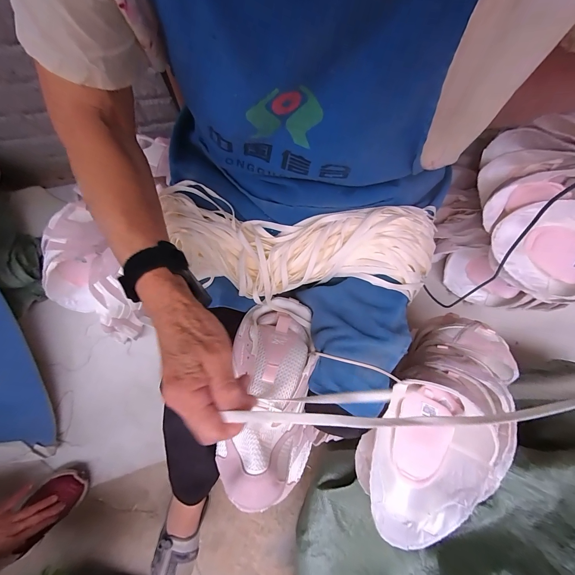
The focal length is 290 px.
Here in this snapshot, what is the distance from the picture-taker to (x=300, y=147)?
0.909 feet

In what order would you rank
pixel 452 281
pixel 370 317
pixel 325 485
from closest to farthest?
1. pixel 370 317
2. pixel 325 485
3. pixel 452 281

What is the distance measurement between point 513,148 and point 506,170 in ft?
0.210

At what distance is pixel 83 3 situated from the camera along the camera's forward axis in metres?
0.187

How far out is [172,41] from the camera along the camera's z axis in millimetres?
223

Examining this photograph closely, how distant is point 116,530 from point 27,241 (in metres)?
0.742

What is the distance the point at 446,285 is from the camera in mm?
765

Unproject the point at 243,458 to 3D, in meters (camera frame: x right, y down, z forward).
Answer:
(-0.048, 0.187, 0.315)

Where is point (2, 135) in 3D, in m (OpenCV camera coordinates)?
(-0.645, -0.345, 0.651)

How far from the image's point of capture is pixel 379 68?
7.97 inches

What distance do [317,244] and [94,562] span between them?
0.920 meters

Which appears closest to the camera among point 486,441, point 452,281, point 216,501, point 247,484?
point 247,484

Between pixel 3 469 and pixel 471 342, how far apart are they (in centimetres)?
101.5

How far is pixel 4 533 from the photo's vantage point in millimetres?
556

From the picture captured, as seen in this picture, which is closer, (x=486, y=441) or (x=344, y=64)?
(x=344, y=64)

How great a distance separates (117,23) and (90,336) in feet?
2.401

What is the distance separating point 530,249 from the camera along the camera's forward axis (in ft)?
1.815

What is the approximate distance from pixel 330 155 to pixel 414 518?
0.489 m

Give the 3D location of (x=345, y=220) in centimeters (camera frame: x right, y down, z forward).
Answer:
(7.2, -8.3, 35.5)

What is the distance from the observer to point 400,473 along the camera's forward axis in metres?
0.418

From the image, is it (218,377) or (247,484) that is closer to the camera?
(218,377)

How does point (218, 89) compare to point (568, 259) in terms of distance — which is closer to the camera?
point (218, 89)

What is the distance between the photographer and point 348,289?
0.361 metres
